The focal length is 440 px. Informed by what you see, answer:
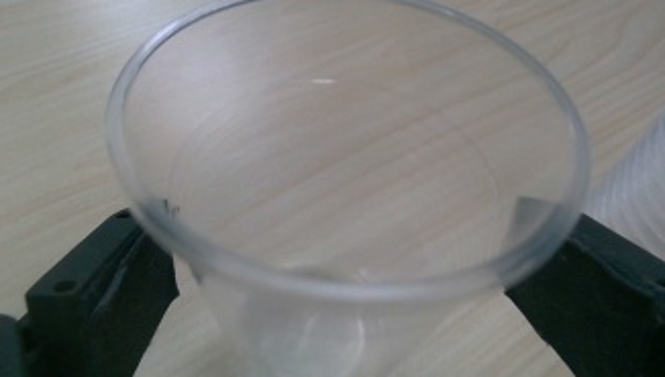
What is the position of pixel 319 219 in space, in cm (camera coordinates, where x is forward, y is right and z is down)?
(16.7, -0.5, 1.2)

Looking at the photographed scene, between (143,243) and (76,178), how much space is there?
113 millimetres

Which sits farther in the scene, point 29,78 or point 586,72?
point 586,72

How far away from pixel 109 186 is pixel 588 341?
0.160m

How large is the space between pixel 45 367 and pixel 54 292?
0.012 m

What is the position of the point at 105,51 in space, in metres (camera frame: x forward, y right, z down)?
(0.224, -0.119, -0.072)

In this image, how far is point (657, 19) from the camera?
1.000 feet

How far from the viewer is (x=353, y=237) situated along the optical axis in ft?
0.535

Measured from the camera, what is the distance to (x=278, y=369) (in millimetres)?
127

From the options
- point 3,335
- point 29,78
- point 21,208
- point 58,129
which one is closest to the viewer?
point 3,335

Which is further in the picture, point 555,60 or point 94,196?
point 555,60

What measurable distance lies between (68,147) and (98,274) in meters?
0.137

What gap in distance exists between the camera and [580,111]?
231 millimetres

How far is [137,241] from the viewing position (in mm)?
77

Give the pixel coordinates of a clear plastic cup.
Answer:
(345,204)

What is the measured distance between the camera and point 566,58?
26.3 centimetres

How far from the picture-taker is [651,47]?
0.917 feet

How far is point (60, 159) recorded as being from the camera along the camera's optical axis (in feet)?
0.566
